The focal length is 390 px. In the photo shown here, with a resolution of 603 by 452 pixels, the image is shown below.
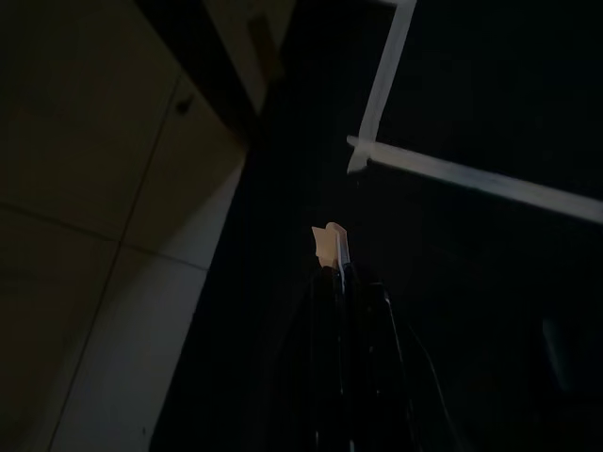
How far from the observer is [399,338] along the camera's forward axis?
0.074 meters

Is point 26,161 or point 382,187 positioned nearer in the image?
point 382,187

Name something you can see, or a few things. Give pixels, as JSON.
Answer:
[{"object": "small pale scrap", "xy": [324, 245]}]

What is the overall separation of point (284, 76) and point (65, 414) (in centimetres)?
75.7

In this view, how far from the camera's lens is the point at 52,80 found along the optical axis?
2.662 feet

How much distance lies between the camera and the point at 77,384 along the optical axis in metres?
0.719

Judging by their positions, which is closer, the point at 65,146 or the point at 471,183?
the point at 471,183

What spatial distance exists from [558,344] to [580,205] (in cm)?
23.6

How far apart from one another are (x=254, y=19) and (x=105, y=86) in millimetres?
336

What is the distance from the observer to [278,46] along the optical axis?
0.744m

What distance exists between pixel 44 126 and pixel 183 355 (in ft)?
1.855

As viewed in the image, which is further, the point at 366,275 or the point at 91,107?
the point at 91,107

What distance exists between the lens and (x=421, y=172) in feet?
2.238

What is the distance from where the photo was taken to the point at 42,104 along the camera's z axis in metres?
0.811

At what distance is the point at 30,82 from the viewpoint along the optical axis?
81.8cm

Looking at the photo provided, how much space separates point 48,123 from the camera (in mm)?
807

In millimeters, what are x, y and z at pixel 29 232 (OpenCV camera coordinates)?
(-572, 13, 790)

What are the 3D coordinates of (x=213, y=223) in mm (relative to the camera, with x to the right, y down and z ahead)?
(-173, -4, 718)
